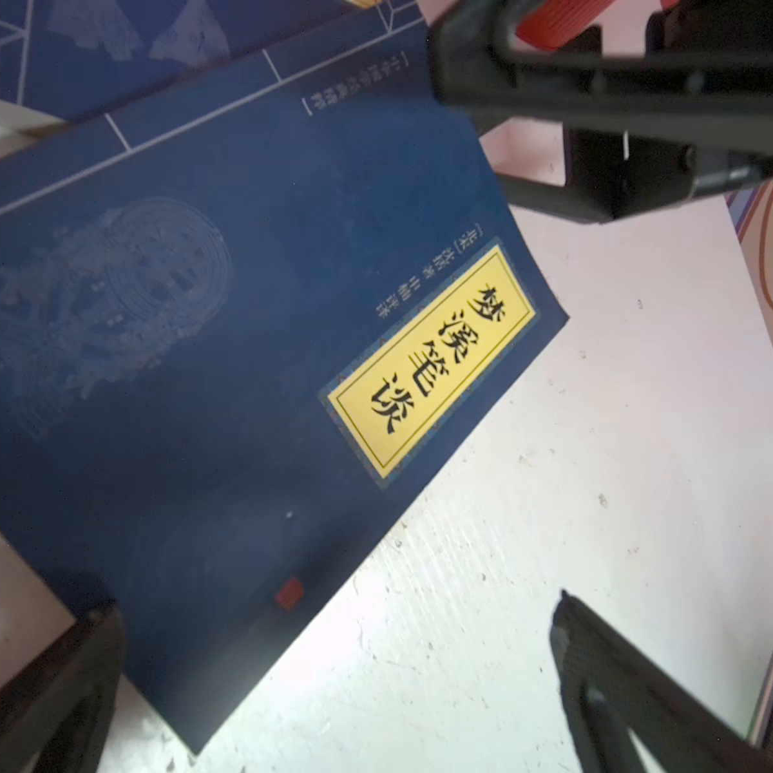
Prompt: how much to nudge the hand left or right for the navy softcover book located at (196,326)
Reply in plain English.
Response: About 36mm left.

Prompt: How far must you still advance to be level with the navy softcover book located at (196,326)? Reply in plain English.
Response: About 44mm.

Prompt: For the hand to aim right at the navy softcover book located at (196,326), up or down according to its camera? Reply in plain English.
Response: Move the hand up.

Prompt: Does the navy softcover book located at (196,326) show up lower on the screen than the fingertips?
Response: No.

